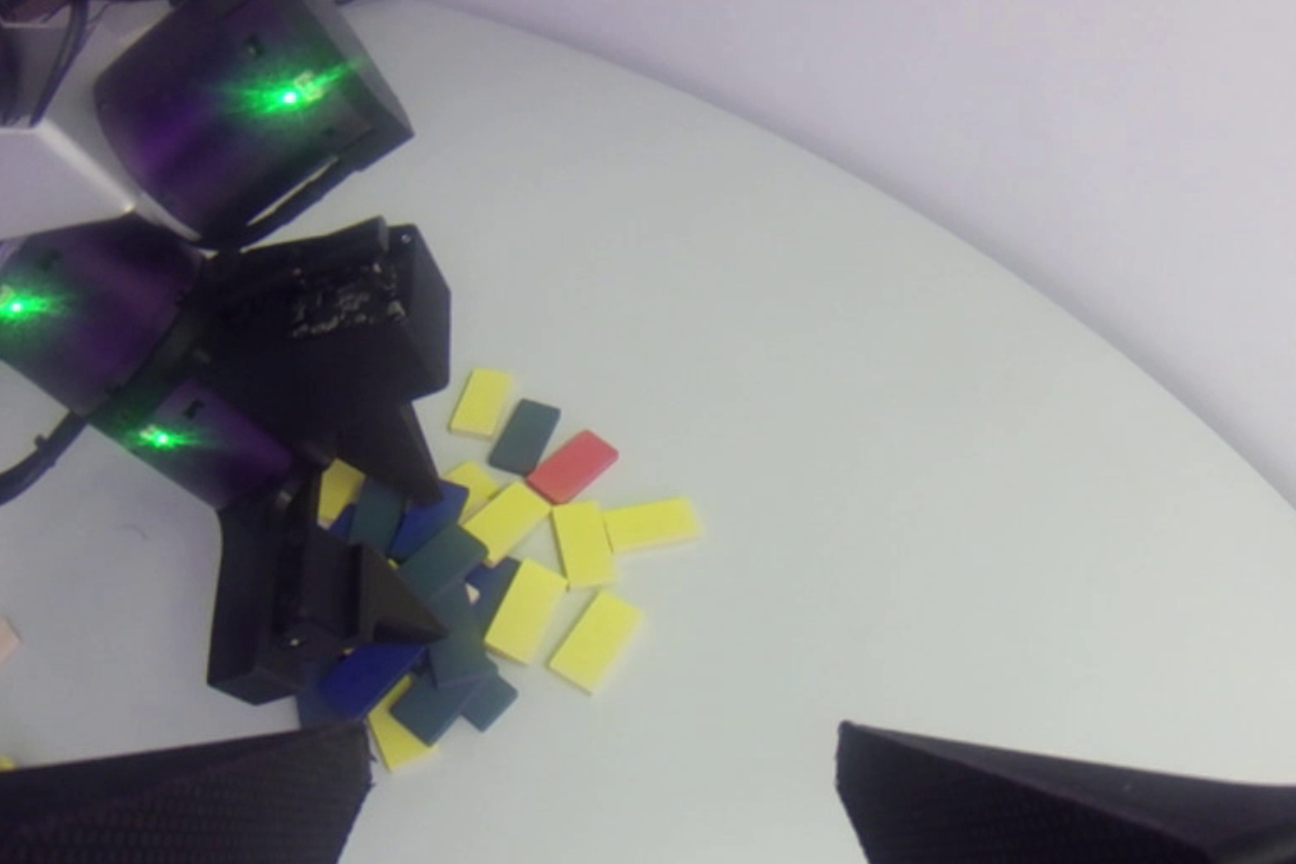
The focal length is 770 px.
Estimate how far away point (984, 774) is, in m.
0.07
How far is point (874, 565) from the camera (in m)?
0.35
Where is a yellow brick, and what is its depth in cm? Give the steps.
Location: (609, 622)
Opposite edges: (569, 680), (622, 598)
Size in the image = √((622 − 569)² + (680 − 598)²) = 98 px
True size ≈ 4.1 cm
Depth = focal length × true size / size in the image = 770 × 4.1 / 98 = 32.2 cm
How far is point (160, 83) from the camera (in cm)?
11.9
